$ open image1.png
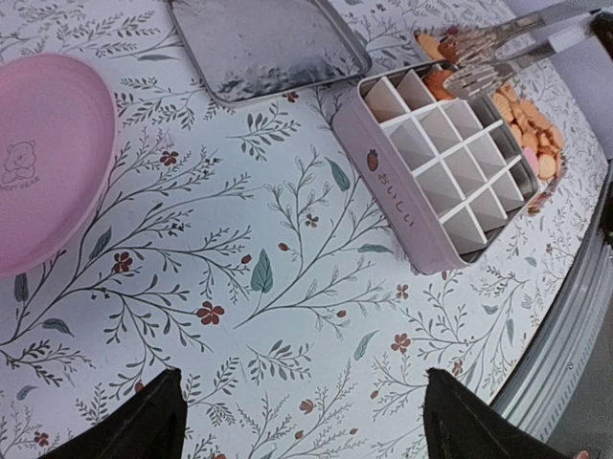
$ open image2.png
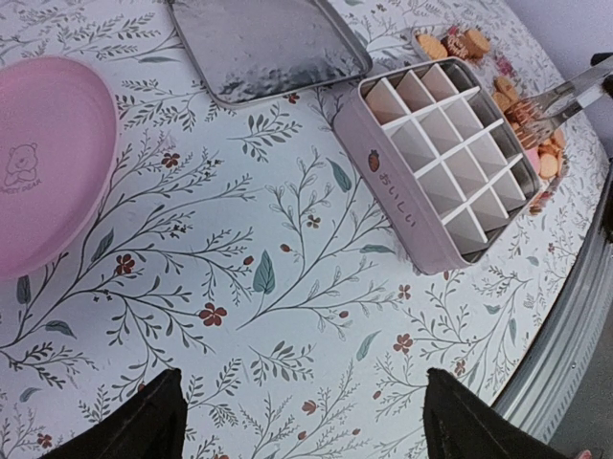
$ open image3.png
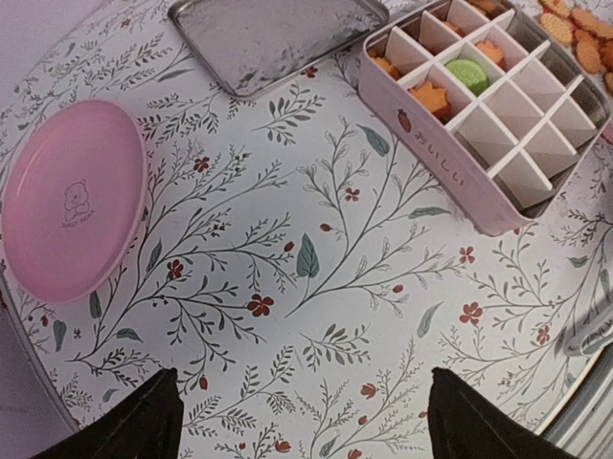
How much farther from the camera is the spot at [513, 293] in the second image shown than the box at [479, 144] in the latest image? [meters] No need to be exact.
0.09
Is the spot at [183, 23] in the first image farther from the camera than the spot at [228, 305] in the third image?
Yes
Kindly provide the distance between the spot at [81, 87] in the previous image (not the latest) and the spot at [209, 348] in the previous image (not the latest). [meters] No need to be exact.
0.24
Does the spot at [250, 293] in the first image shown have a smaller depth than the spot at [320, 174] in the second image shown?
Yes
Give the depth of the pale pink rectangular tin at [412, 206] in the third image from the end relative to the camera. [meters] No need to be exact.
0.25
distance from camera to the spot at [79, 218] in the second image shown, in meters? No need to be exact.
0.20
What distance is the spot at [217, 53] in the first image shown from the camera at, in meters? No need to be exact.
0.28
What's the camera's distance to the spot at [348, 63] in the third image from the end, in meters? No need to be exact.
0.32
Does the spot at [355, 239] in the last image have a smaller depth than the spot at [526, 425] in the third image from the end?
Yes
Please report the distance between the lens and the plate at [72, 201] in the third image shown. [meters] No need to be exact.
0.26
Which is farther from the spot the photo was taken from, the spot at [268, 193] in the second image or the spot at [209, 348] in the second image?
spot at [268, 193] in the second image
